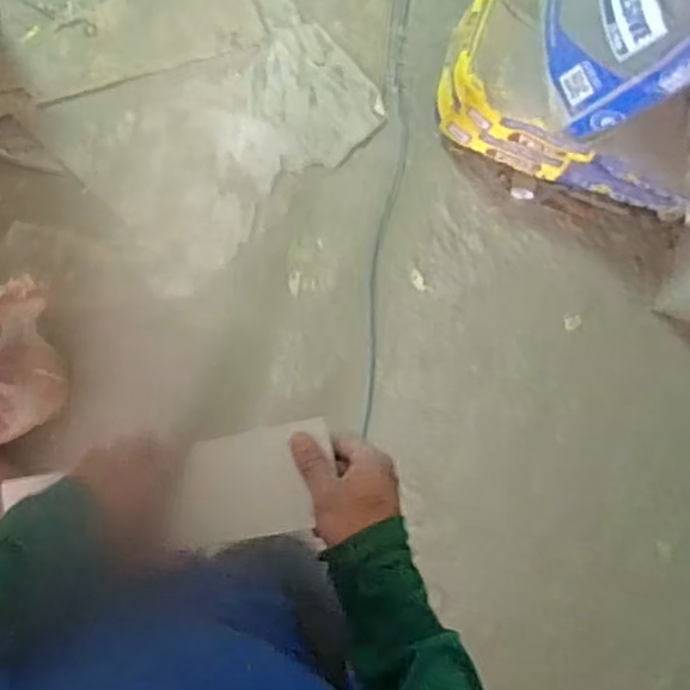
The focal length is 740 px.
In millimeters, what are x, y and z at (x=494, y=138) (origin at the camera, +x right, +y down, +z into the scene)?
(273, -404, 1526)

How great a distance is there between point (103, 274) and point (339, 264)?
485 millimetres

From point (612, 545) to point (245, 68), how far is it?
1.26m

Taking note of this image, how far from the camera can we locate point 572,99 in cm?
138.1

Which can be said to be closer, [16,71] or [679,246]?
[16,71]

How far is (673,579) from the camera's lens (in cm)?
165.8

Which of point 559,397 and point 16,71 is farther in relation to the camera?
point 559,397

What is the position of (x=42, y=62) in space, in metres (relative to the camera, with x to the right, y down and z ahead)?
(-0.635, -0.588, 1.449)

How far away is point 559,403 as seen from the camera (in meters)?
1.65

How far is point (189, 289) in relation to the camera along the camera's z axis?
1.46 meters

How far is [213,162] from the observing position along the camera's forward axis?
1.50m

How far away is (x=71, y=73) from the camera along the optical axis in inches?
57.80

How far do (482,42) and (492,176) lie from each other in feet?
0.94

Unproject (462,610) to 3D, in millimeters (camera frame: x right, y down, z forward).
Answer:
(227, 557, 1598)

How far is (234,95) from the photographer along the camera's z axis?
1.51m

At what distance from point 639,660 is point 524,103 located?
45.26 inches

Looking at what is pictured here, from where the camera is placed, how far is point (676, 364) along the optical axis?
1611 mm

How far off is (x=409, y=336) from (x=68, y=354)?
0.70m

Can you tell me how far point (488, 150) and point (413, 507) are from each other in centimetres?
75.5

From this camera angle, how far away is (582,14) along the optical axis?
131.8cm
